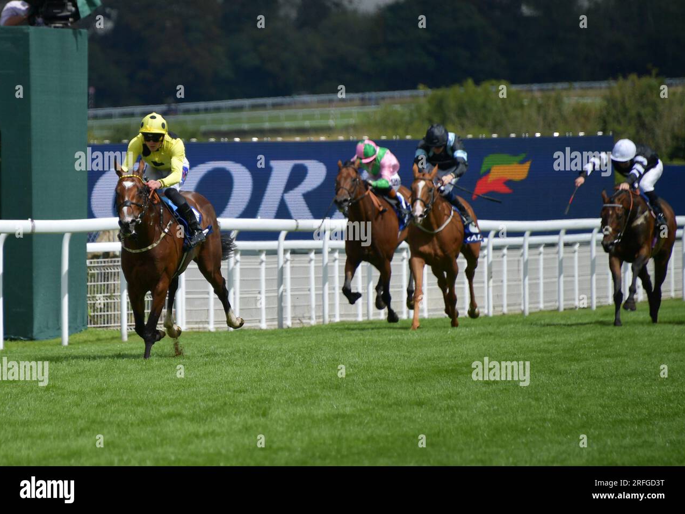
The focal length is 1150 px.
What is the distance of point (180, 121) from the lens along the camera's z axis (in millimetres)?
33343

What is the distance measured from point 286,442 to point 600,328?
577 centimetres

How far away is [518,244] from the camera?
14422 millimetres

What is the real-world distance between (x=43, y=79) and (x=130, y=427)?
692 cm

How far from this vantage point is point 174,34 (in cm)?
4294

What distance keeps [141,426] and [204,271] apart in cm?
355

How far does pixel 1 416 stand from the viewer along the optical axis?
19.7ft

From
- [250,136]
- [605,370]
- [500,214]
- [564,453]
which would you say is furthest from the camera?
[250,136]

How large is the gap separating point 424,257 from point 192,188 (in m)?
11.7

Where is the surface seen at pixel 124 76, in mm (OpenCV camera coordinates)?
(-7913, -6575, 41873)

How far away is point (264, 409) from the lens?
6.11 meters

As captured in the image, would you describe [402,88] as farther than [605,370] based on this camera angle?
Yes

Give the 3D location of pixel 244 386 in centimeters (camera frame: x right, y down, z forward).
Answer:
(-58, 77, 685)

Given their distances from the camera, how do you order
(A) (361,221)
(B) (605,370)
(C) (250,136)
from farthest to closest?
(C) (250,136), (A) (361,221), (B) (605,370)

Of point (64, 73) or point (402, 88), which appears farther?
point (402, 88)

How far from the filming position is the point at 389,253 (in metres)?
11.5

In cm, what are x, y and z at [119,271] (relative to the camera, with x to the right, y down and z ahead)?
(-219, 14, 1129)

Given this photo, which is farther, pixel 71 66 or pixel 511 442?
pixel 71 66

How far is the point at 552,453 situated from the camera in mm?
5102

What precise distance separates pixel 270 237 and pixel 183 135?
11.1m

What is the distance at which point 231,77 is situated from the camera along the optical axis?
141ft

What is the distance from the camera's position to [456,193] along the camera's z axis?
2228 centimetres
